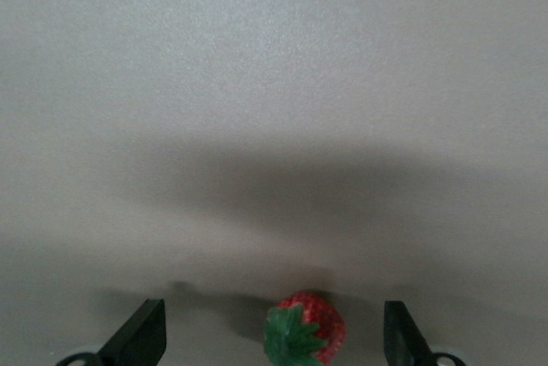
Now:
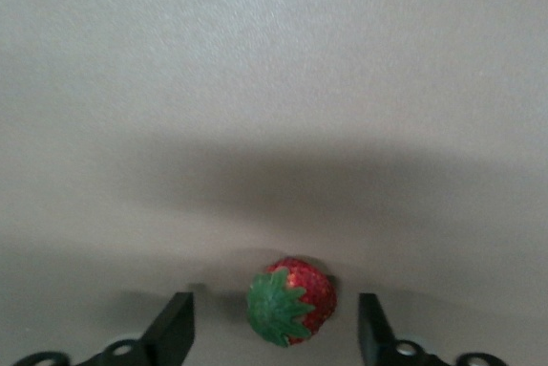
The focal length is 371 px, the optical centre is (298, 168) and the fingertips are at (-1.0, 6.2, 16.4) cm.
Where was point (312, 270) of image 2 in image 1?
[325, 306]
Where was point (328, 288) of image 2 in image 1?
[340, 320]
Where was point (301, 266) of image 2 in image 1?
[315, 301]
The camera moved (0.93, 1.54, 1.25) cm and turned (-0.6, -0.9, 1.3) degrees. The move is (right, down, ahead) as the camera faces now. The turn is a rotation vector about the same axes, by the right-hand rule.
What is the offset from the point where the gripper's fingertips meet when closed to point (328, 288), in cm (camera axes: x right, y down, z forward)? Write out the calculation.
In image 1: (340, 320)
Lens distortion: small
Corrected for the turn = (340, 320) rotated by (0.6, 0.9, -1.3) degrees = (349, 315)
Disparity in y = 315 - 288 = 27 px
Pixels from centre = 315 - 168 = 147 px
Depth = (focal length · move down - pixels from centre · move ahead) / disparity = (371 · 1.54 - 147 · 1.25) / 27 = (571.34 - 183.75) / 27 = 387.59 / 27 = 14.4 cm
Right of the camera = (x - centre x) · depth / focal length = (328 - 298) · 14.4 / 371 = 1.2 cm
Down from the camera = (y - centre y) · depth / focal length = (288 - 168) · 14.4 / 371 = 4.7 cm
From the fingertips = (right, down, depth) - fingertips = (1.2, 4.7, 14.4) - (-1.0, 6.2, 16.4) = (2.2, -1.5, -2.0) cm
Would closing now pinch that exact spot? maybe
